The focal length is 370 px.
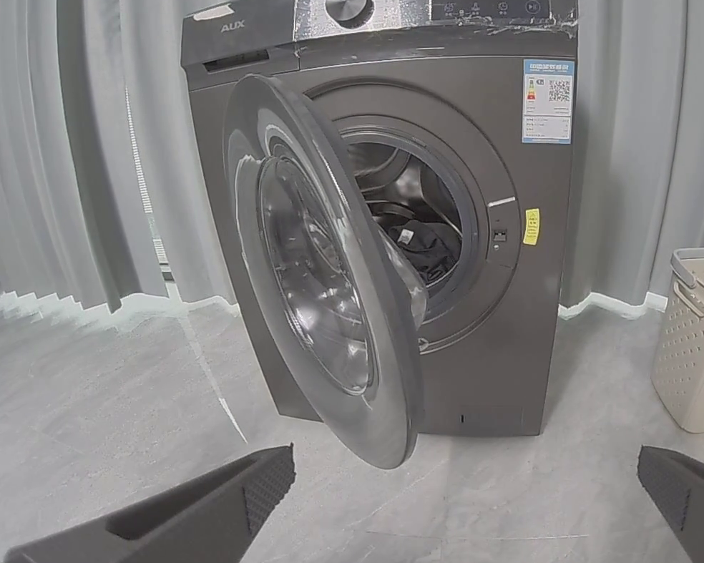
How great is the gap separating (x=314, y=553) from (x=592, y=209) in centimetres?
109.2

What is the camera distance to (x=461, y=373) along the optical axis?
649mm

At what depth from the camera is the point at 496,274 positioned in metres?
0.541

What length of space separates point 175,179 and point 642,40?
1553 mm

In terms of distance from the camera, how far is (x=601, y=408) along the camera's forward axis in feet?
2.314

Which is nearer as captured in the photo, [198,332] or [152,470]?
[152,470]

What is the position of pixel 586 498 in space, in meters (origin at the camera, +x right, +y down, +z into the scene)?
(0.406, 0.418, 0.536)

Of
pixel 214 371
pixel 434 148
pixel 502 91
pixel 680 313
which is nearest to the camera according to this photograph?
pixel 502 91

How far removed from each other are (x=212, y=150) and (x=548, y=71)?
20.76 inches

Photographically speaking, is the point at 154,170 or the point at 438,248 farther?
the point at 154,170

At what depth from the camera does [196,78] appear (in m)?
0.553

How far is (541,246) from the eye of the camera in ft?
1.607

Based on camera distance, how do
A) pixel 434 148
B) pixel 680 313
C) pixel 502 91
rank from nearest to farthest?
1. pixel 502 91
2. pixel 434 148
3. pixel 680 313

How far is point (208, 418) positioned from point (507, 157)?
0.918m

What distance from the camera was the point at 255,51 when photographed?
49.2cm

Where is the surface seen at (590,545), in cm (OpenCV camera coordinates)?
(36.9, 46.3, 46.0)

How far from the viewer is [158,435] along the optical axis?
0.906m

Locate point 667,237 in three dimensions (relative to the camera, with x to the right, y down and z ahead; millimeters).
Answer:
(972, -133, 874)

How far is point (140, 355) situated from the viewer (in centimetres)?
124.8

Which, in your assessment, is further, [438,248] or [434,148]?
[438,248]

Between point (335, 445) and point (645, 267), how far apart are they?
1.058 meters

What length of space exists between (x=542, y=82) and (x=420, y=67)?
161 mm

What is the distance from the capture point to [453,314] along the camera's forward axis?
1.969 ft
